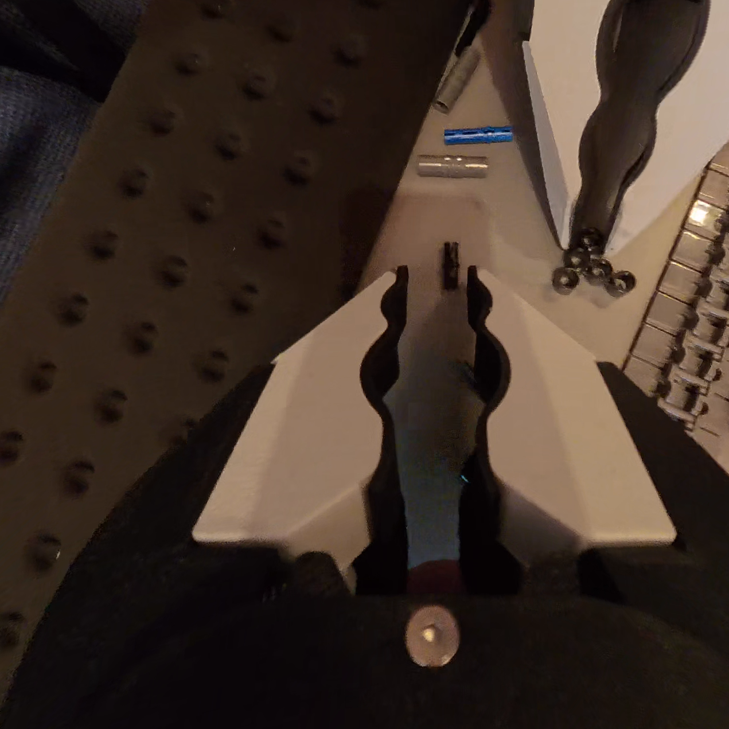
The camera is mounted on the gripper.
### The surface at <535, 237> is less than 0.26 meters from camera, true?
yes

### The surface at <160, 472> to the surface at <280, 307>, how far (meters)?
around 0.075 meters

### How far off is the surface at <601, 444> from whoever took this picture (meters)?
around 0.073 meters

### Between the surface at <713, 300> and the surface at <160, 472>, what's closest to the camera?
the surface at <160, 472>

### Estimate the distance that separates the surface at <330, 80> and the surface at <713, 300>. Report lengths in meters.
around 0.146 meters

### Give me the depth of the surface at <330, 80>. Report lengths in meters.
around 0.143 meters

